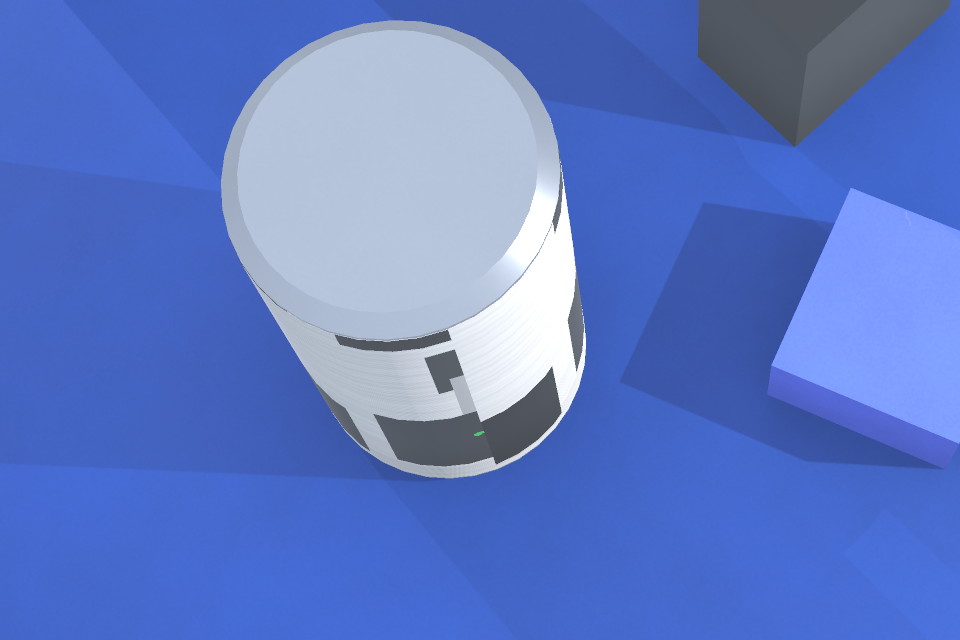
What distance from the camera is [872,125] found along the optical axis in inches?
20.56

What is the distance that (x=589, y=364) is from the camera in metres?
0.510

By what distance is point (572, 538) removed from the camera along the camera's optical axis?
497 millimetres

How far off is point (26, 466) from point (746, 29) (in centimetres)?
20.5

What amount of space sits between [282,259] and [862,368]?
152mm

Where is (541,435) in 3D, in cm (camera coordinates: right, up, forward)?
(1.5, -2.7, 49.6)

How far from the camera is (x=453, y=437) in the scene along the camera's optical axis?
0.464 metres

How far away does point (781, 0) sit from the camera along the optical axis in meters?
0.474

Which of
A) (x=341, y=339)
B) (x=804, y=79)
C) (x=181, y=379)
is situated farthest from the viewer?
(x=181, y=379)

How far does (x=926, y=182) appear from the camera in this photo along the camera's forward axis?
51.6 centimetres

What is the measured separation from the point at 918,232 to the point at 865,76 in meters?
0.053

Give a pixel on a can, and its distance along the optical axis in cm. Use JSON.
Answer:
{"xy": [413, 242], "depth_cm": 39.3}

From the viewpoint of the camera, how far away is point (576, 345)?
0.480 m

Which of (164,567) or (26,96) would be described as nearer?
(164,567)

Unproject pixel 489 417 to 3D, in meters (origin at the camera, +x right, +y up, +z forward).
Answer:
(0.002, -0.021, 0.457)

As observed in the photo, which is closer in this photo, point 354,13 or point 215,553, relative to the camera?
point 215,553

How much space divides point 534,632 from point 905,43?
17.5 centimetres

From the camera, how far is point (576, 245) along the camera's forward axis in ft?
1.705
